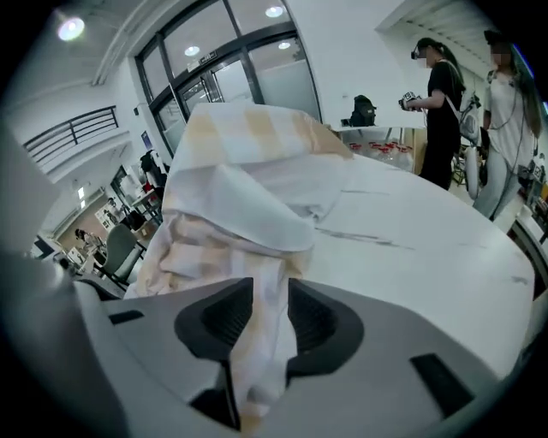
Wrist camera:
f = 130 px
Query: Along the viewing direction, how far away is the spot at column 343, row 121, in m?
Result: 1.51 m from the camera.
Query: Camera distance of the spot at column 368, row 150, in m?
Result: The depth is 1.36 m.
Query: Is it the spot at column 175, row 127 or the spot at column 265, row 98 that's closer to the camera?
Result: Should be the spot at column 265, row 98.
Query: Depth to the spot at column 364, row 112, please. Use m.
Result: Looks like 1.08 m.
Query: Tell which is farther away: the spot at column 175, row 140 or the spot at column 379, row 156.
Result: Probably the spot at column 175, row 140.
